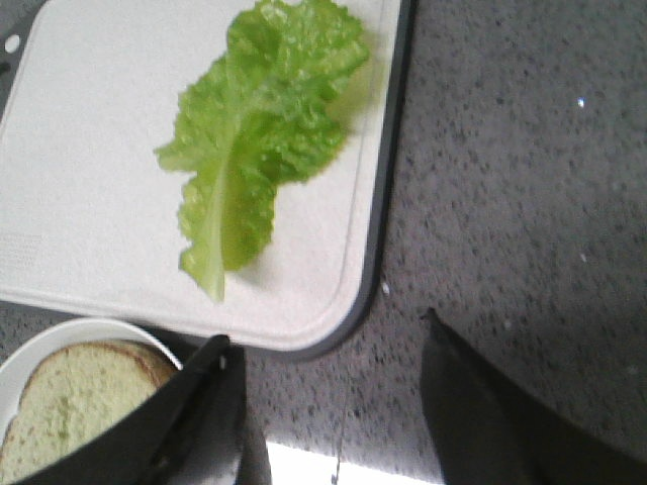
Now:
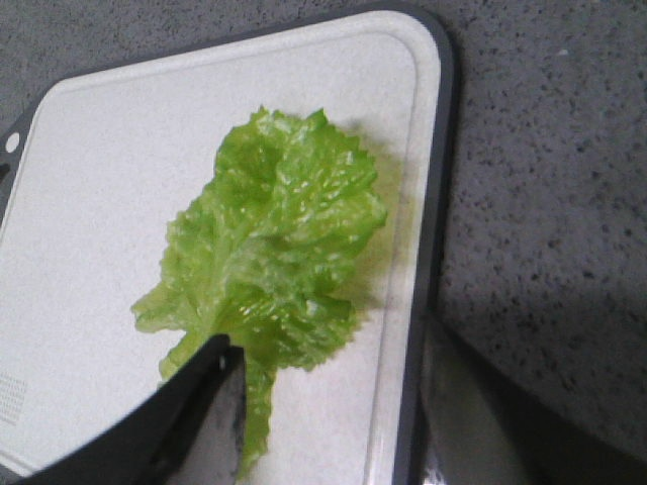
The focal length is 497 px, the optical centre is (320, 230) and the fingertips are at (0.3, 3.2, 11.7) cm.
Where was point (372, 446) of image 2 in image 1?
[352, 223]
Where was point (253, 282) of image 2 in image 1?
[266, 108]
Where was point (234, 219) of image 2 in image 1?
[243, 78]
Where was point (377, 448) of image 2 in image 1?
[355, 224]
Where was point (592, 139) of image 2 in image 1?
[506, 17]
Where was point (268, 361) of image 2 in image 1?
[273, 179]
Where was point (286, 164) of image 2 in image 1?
[290, 27]
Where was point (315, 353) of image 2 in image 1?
[309, 168]
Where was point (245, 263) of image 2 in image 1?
[260, 95]
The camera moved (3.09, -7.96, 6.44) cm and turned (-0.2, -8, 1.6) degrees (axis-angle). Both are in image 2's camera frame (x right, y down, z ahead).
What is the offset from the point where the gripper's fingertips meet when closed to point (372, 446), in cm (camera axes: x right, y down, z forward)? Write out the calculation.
In image 1: (352, 223)
Lens distortion: small
Without the rotation = (352, 223) rotated by (0.2, 8, -1.6) degrees = (423, 219)
Shift in y = 219 - 446 = -227 px
Pixels from centre = 219 - 230 = -11 px
Depth = (focal length * move down - pixels from centre * move ahead) / shift = (497 * (-7.96) - (-11) * 6.44) / (-227) = (-3956.12 - (-70.84)) / (-227) = -3885.28 / (-227) = 17.1 cm
Right of the camera = (x - centre x) * depth / focal length = (372 - 320) * 17.1 / 497 = 1.8 cm
Down from the camera = (y - centre y) * depth / focal length = (446 - 230) * 17.1 / 497 = 7.4 cm
Offset = (right, down, depth) - fingertips = (1.8, 7.4, 17.1) - (0.3, 3.2, 11.7) = (1.5, 4.2, 5.4) cm
Between the fingers? no
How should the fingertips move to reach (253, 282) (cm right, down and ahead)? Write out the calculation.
In image 1: (266, 108)
Lens distortion: small
Without the rotation = (266, 108) rotated by (0.2, 8, -1.6) degrees = (332, 107)
Shift in y = 107 - 282 = -175 px
Pixels from centre = 107 - 230 = -123 px
Depth = (focal length * move down - pixels from centre * move ahead) / shift = (497 * (-7.96) - (-123) * 6.44) / (-175) = (-3956.12 - (-792.12)) / (-175) = -3164 / (-175) = 18.1 cm
Right of the camera = (x - centre x) * depth / focal length = (253 - 320) * 18.1 / 497 = -2.4 cm
Down from the camera = (y - centre y) * depth / focal length = (282 - 230) * 18.1 / 497 = 1.9 cm
Offset = (right, down, depth) - fingertips = (-2.4, 1.9, 18.1) - (0.3, 3.2, 11.7) = (-2.7, -1.3, 6.4) cm
Between the fingers? no
